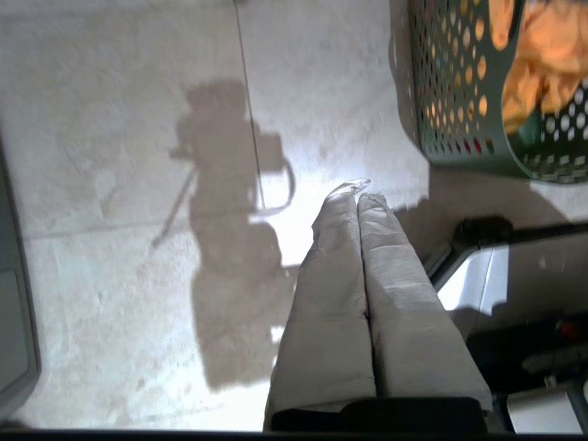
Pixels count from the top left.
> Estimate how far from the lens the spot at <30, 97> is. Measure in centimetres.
71.4 centimetres
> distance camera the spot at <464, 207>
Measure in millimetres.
734 millimetres
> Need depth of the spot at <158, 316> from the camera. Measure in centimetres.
75.5 centimetres
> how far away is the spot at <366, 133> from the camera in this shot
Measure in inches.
28.3 inches
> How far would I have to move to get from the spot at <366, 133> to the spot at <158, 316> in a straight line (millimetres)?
514 millimetres
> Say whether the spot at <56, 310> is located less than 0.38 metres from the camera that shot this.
Nope
